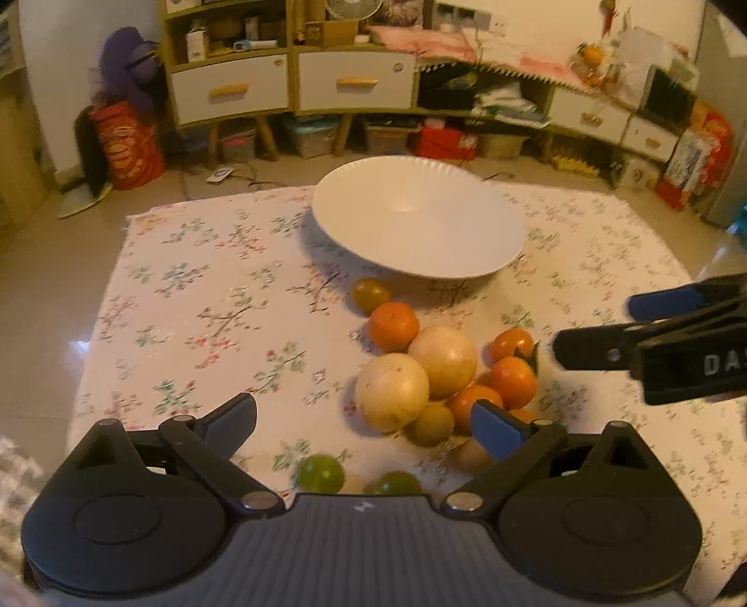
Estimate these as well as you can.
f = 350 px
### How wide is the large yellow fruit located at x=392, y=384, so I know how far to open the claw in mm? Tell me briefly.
The large yellow fruit located at x=392, y=384 measures 46 millimetres across.

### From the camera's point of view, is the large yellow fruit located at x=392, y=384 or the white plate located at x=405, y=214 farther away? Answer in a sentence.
Comparing the large yellow fruit located at x=392, y=384 and the white plate located at x=405, y=214, the more distant object is the white plate.

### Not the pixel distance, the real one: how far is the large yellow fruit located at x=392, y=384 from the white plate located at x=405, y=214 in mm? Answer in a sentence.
Taking depth into account, the large yellow fruit located at x=392, y=384 and the white plate located at x=405, y=214 are 230 millimetres apart.

